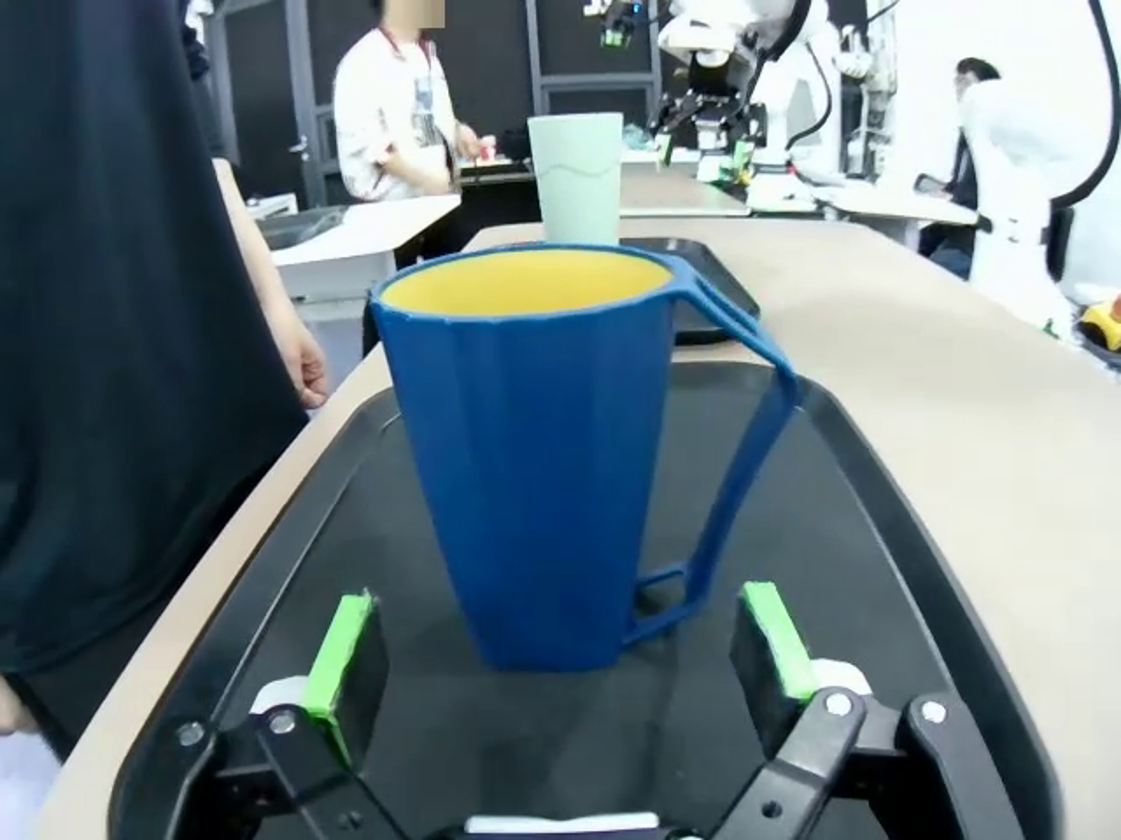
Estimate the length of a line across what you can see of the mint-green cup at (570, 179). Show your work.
Real size: about 7.6 cm
Opposite edges: (536, 179), (620, 179)
Size in pixels = 620 - 536 = 84 px
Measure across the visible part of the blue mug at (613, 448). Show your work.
Real size: about 12.4 cm
Opposite edges: (558, 246), (663, 631)
Size in pixels = sqrt((663 - 558)^2 + (631 - 246)^2) = 399 px
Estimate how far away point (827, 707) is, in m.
0.091
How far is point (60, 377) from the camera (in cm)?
28.1
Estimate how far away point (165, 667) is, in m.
0.188
